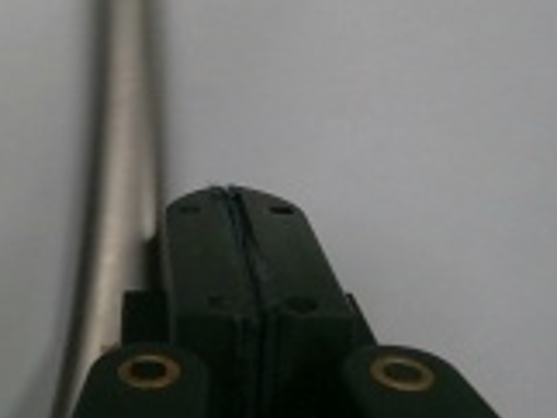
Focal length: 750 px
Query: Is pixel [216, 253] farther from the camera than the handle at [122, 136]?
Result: no
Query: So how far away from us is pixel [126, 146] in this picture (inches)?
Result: roughly 5in
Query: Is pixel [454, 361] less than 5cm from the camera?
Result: no
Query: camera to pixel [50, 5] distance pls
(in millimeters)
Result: roughly 130mm
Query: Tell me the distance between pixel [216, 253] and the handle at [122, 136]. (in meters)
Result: roughly 0.04m
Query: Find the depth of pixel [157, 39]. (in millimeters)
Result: roughly 131mm
